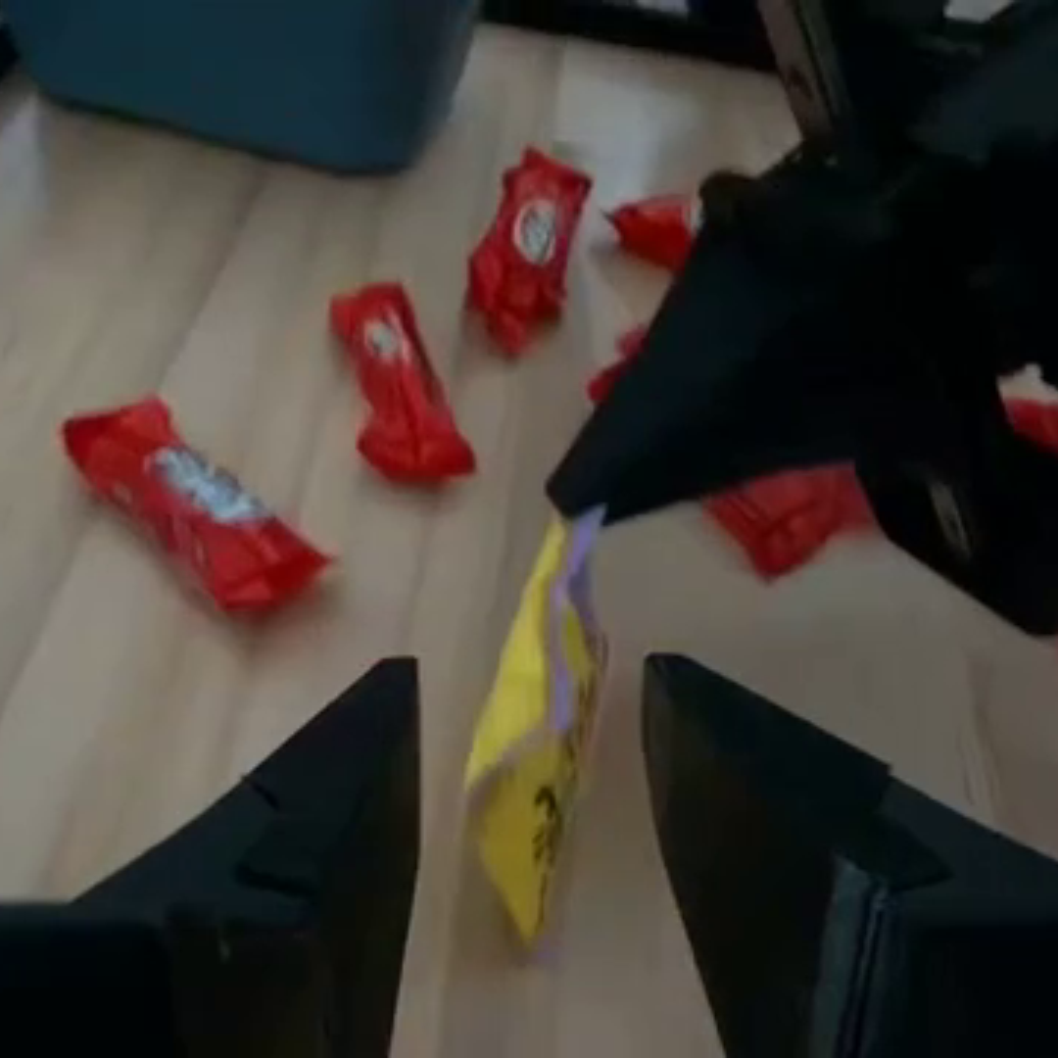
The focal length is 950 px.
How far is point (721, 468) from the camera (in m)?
0.193
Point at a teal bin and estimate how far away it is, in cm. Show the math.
Location: (312, 83)
Edge pixels: (42, 86), (454, 86)
Apparent span = 454 − 42 = 412 px
Physical span ≈ 17.3 cm
Depth = focal length × physical span / apparent span = 950 × 17.3 / 412 = 39.9 cm
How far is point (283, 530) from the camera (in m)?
0.256
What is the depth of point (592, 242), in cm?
38.8
